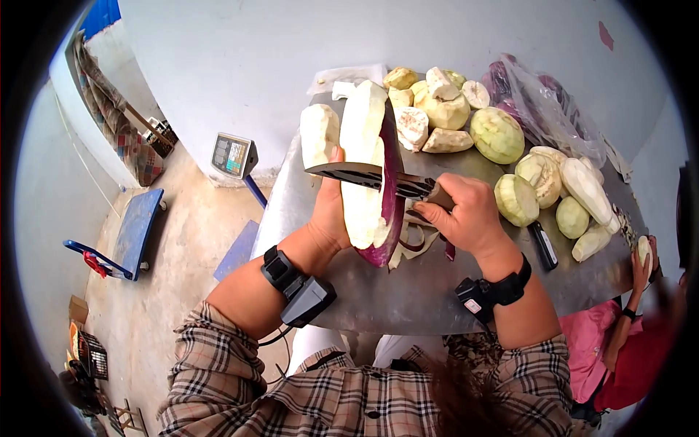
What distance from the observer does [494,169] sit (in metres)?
0.426

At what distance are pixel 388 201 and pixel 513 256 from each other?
17.2 centimetres

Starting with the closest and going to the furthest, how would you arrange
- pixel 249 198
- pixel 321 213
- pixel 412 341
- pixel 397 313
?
pixel 321 213 → pixel 397 313 → pixel 412 341 → pixel 249 198

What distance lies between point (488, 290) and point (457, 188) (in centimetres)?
14.1

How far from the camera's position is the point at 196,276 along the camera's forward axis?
3.628ft

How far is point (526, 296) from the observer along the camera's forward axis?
20.4 cm

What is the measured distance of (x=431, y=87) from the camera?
0.395 m

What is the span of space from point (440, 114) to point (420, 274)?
0.323 m

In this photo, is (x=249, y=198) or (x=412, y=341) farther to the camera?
(x=249, y=198)

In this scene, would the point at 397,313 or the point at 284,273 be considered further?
the point at 397,313

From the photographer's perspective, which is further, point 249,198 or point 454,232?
point 249,198

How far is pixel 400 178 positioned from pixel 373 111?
0.081 meters

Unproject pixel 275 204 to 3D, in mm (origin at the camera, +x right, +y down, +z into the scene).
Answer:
(-142, -24, 387)

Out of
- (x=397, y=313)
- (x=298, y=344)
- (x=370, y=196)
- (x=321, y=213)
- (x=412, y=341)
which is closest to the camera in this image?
(x=370, y=196)

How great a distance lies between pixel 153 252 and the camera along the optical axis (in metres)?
1.220

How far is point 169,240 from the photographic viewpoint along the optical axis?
49.17 inches

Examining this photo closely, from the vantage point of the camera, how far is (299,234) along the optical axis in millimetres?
261

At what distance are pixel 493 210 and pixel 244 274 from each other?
0.308 m

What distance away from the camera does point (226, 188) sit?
144.7cm

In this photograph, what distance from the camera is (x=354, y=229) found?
246mm

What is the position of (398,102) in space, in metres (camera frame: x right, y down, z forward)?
(0.104, -0.270, 0.464)

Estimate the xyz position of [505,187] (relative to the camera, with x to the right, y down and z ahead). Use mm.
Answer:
(266, -53, 323)

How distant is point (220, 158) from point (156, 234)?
1295 mm
